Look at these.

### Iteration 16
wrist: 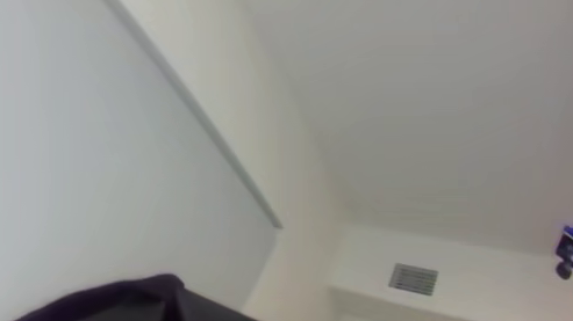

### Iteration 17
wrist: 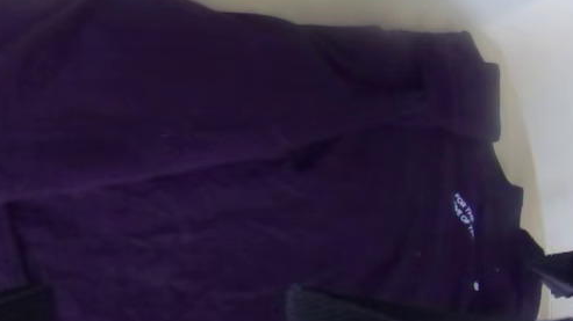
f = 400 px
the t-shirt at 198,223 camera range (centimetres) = 20.3
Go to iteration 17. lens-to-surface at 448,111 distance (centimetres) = 40.8
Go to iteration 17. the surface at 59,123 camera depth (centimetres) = 15.5
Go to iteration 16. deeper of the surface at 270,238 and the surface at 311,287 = surface at 311,287
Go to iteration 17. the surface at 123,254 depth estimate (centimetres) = 17.5
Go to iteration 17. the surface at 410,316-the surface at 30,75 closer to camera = surface at 410,316
